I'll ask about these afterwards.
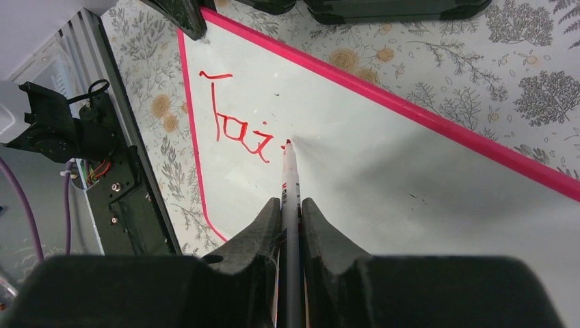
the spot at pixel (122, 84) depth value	54.2cm
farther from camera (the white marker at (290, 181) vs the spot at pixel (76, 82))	the spot at pixel (76, 82)
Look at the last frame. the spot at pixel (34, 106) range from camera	37.9cm
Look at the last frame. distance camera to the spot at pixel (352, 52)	39.0cm
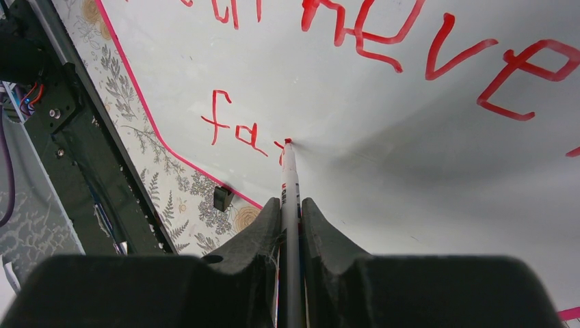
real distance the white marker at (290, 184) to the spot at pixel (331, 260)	8.3cm
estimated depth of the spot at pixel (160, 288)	3.1cm
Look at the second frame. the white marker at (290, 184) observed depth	15.5cm
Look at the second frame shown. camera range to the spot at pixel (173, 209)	36.1cm
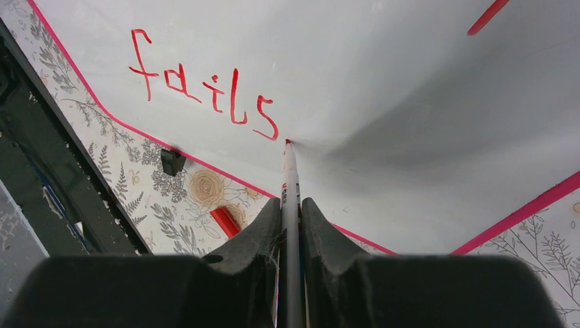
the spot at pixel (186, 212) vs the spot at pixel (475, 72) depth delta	21.8cm
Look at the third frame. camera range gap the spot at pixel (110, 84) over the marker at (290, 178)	9.0cm
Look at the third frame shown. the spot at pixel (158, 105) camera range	24.2cm
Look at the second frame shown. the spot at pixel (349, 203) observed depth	20.5cm
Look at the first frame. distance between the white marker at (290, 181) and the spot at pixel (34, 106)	41.0cm
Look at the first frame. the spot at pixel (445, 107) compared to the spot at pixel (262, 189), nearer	the spot at pixel (262, 189)
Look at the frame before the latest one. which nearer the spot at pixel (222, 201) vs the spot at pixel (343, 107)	the spot at pixel (343, 107)
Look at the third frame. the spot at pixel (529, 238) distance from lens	24.5cm
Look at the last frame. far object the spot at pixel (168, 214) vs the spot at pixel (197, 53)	the spot at pixel (168, 214)
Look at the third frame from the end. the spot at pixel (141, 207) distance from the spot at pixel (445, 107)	46.0cm
